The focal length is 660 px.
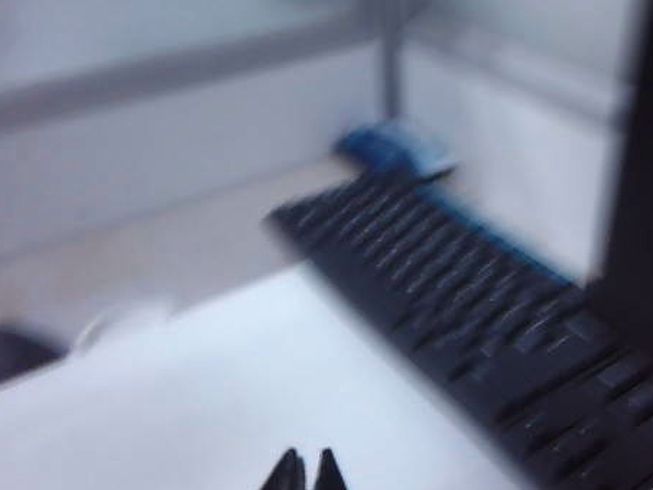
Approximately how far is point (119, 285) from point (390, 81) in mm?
385

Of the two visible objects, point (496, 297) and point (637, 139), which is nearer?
point (637, 139)

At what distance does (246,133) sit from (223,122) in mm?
30

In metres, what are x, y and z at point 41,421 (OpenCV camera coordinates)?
(-0.180, 0.111, 0.441)

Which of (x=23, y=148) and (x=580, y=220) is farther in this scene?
(x=23, y=148)

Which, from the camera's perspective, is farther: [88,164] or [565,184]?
[88,164]

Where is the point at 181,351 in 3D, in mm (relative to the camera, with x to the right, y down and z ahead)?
(-102, 75, 480)

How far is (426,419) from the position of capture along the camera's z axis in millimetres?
404

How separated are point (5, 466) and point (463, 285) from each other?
0.309m

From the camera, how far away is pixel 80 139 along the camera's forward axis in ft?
2.107

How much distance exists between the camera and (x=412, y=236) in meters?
0.525

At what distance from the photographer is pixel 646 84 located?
0.869 ft

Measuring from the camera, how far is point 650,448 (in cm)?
33.9

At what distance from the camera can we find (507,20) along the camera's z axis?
24.52 inches

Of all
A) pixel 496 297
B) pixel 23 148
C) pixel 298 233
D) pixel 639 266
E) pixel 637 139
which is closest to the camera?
pixel 637 139

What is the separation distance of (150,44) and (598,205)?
0.448 meters

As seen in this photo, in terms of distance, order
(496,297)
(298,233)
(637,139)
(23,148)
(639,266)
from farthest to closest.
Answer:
(23,148), (298,233), (496,297), (639,266), (637,139)

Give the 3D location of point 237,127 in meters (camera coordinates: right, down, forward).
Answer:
(-0.096, -0.126, 0.710)

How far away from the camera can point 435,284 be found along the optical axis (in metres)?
0.471

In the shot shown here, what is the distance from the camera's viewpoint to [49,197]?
654 millimetres

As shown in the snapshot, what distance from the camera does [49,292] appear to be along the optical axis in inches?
24.06

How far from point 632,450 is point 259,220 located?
429 mm

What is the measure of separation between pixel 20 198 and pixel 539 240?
0.496 metres
